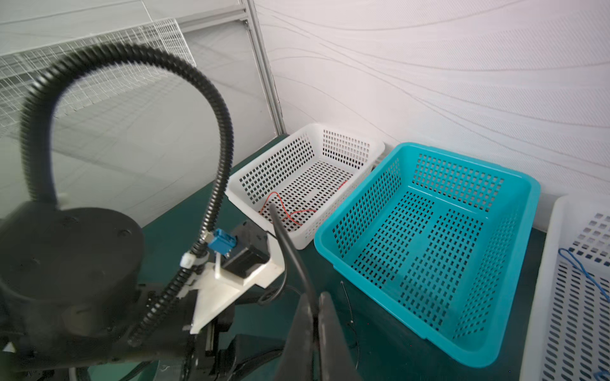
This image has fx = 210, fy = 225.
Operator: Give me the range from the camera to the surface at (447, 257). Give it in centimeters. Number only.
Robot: 41
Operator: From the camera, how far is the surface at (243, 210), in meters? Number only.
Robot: 0.44
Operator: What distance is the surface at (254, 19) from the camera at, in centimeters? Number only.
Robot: 66
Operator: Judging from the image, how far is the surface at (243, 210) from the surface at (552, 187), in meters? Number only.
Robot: 0.59
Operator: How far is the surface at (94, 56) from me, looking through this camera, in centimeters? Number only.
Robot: 10
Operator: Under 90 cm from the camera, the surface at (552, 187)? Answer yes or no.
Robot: yes
